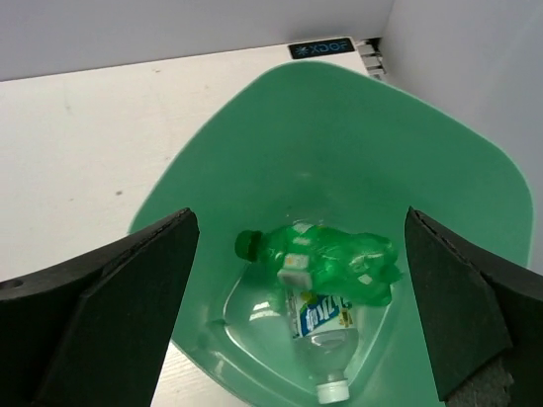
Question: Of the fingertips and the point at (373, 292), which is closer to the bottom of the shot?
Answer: the point at (373, 292)

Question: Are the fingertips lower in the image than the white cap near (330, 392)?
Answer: no

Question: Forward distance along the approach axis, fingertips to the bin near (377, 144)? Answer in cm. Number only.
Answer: 14

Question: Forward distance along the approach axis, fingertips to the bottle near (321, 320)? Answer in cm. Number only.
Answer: 4

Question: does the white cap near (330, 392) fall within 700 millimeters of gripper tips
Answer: yes

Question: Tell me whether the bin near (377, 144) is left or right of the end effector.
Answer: right

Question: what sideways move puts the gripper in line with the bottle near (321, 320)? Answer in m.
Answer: 0.01 to the right

